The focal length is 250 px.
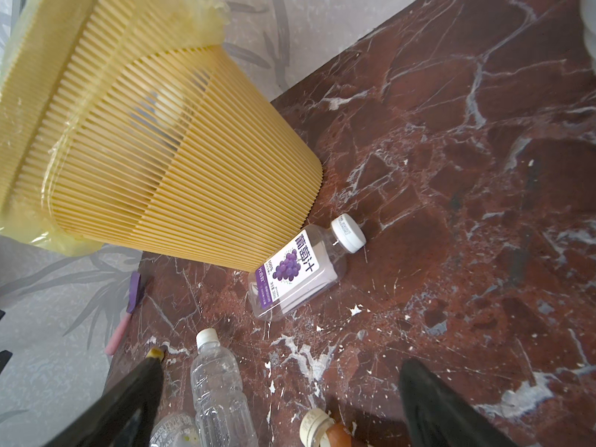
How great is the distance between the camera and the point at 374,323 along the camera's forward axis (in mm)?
262

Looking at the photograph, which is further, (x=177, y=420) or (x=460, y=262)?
(x=177, y=420)

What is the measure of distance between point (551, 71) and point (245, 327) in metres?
0.425

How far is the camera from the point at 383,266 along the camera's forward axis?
27.5cm

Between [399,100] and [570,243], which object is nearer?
[570,243]

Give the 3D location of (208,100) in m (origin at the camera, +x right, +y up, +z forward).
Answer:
(-0.080, 0.102, 0.216)

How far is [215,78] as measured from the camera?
21.8cm

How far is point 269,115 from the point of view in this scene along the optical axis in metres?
0.284

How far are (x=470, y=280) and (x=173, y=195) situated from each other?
27.1cm

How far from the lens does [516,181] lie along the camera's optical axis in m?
0.231

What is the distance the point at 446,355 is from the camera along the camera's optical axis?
219 millimetres

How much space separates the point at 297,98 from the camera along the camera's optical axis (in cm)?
47.9

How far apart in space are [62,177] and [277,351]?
0.920 feet

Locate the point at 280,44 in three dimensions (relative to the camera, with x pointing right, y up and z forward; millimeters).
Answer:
(-34, 307, 460)

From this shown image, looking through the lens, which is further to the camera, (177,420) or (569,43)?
(177,420)

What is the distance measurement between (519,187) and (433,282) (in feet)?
0.334

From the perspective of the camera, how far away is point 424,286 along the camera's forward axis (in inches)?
9.67

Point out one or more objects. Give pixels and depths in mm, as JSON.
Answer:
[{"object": "purple-label bottle", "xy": [296, 271], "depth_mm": 292}]
